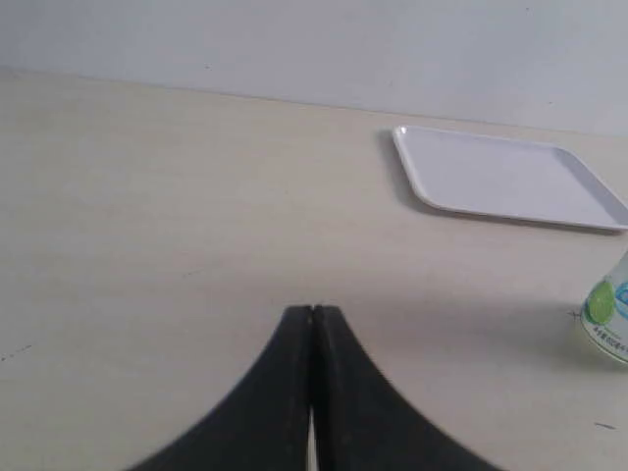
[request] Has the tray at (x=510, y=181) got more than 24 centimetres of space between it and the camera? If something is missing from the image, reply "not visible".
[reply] yep
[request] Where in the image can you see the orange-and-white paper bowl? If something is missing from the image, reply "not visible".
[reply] not visible
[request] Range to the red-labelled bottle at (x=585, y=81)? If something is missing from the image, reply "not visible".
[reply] not visible
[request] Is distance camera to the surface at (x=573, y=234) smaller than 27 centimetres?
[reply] nope
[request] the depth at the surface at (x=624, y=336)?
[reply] approximately 35.0 centimetres
